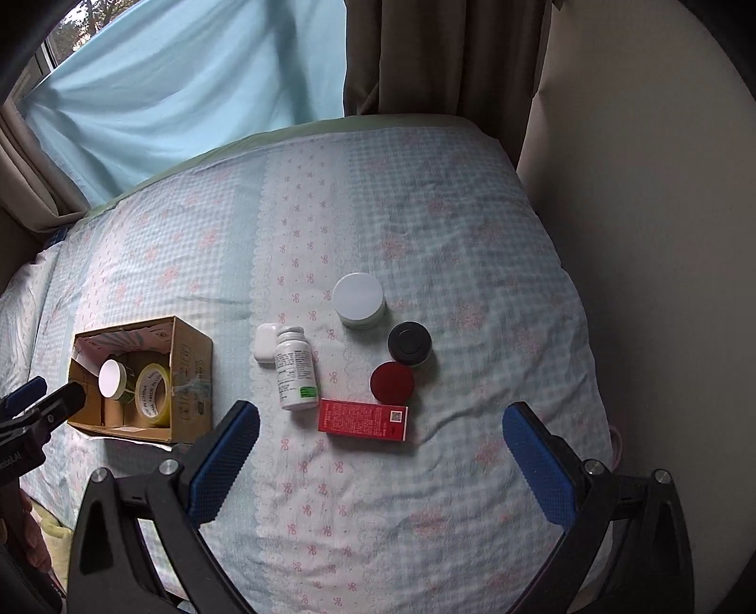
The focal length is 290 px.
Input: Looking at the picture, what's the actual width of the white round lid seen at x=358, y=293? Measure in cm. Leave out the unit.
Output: 6.2
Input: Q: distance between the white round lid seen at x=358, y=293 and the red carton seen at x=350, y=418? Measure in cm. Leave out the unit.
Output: 15.0
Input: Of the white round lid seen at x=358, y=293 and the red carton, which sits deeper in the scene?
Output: white round lid
